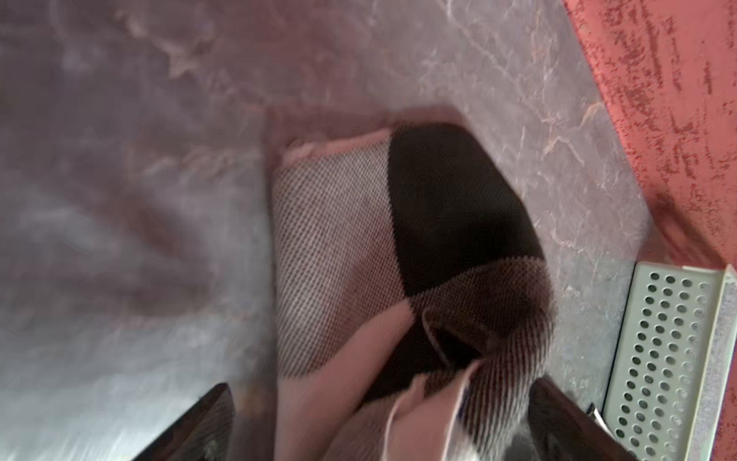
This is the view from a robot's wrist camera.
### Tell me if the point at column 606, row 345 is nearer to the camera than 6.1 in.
no

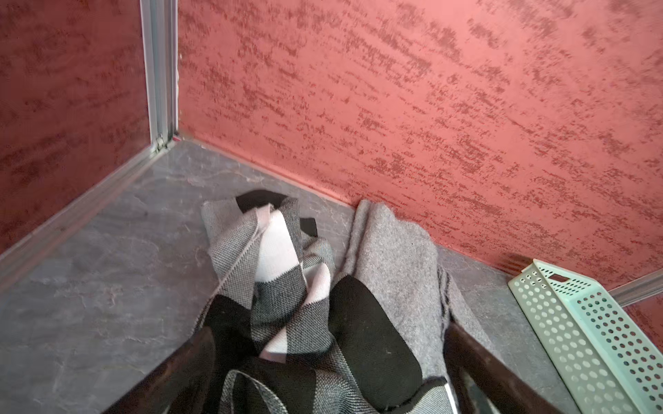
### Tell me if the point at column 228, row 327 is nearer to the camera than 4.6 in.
no

